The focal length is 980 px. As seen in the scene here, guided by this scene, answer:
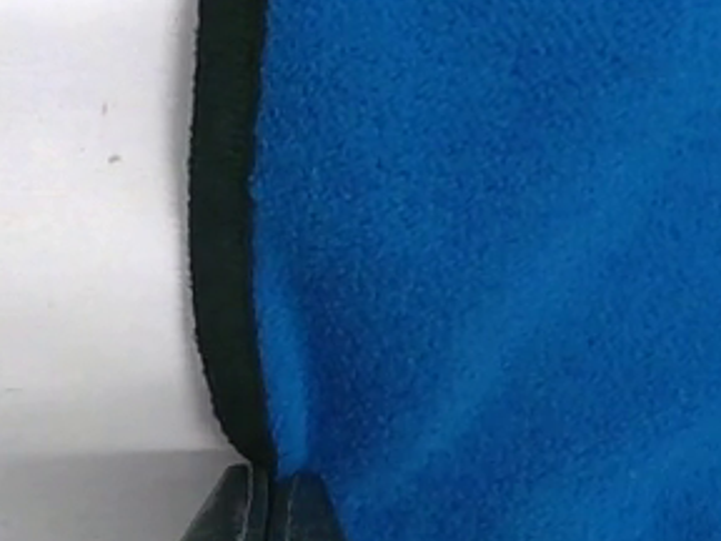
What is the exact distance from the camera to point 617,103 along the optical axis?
143mm

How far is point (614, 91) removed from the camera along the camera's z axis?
0.142 m

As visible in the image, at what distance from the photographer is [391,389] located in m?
0.143

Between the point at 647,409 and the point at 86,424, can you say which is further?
the point at 647,409

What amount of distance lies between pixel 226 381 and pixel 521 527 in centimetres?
5.5

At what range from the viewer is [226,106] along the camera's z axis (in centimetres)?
12.9

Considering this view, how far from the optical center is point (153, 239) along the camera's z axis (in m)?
0.134

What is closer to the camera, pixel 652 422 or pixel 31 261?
pixel 31 261

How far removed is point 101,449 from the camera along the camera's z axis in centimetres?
13.9

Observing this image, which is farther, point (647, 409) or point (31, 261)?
point (647, 409)

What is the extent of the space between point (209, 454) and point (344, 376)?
2.4 cm

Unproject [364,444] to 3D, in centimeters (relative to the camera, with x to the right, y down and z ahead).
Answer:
(0.1, 2.6, 14.4)

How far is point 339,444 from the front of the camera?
14.4cm

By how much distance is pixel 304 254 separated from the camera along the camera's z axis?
0.446ft

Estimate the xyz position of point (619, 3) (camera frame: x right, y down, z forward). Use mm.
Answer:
(35, -36, 139)

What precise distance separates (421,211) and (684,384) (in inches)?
2.17

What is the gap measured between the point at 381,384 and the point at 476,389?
0.61 inches

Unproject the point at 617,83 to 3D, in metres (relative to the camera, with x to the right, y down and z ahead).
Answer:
(0.036, -0.026, 0.142)

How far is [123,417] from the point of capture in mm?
139

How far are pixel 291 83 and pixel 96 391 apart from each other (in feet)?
0.165

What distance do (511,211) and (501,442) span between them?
36 millimetres
